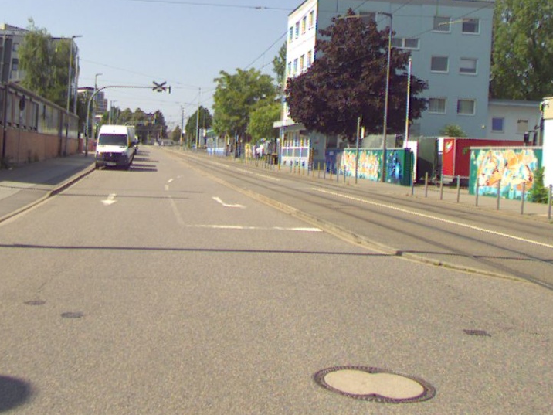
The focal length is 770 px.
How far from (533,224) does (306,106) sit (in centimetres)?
3573

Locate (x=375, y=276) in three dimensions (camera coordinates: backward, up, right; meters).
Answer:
(-9.67, -0.80, 1.17)

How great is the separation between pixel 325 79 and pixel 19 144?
951 inches

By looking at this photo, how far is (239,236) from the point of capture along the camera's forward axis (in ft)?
44.4

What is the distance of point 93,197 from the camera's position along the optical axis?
2201 centimetres

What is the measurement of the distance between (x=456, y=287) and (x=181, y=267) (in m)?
3.22

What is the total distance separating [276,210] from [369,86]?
35.4 m

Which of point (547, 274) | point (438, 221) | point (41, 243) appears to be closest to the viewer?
point (547, 274)

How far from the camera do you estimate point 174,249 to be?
1154cm

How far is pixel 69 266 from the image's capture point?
9414mm

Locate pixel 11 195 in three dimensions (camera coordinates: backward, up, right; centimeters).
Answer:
(-1977, 28, -708)

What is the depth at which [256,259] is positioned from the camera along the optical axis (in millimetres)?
10709

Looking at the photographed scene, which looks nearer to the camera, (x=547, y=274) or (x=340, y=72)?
(x=547, y=274)

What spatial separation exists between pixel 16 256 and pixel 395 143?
124ft

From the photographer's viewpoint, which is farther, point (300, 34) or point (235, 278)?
point (300, 34)

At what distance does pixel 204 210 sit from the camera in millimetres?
18944

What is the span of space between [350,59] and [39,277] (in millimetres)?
47300

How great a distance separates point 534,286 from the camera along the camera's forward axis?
9.45m

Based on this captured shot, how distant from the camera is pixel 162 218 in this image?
54.3 feet

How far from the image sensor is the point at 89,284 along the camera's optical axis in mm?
8158

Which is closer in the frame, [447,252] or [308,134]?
[447,252]

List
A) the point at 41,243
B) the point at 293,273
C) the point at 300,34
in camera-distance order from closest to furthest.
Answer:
1. the point at 293,273
2. the point at 41,243
3. the point at 300,34

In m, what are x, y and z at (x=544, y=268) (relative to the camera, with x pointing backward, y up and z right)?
(-10.98, -0.76, 3.52)
